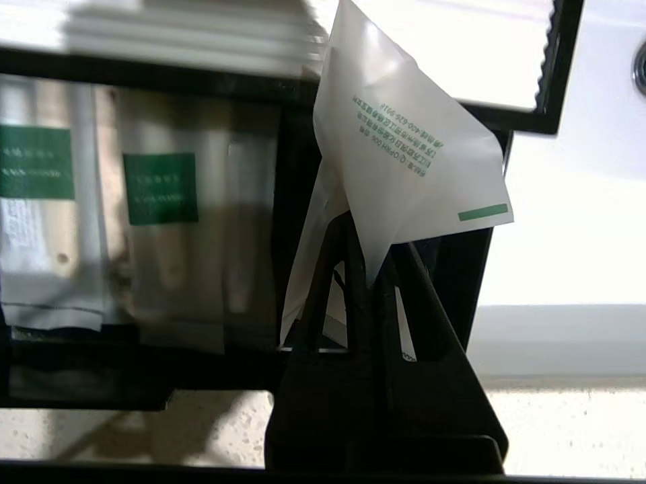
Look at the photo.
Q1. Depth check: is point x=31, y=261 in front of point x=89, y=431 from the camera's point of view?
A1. Yes

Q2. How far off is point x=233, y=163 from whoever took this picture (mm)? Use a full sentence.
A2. In this image, the depth of point x=233, y=163 is roughly 178 millimeters.

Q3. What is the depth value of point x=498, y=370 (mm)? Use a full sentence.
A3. Looking through the camera, point x=498, y=370 is about 273 millimeters away.

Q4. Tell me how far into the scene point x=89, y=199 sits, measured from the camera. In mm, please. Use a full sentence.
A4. The distance between the lens and point x=89, y=199 is 176 millimeters.

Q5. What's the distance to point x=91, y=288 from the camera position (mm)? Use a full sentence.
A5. The photo places point x=91, y=288 at a depth of 188 millimeters.

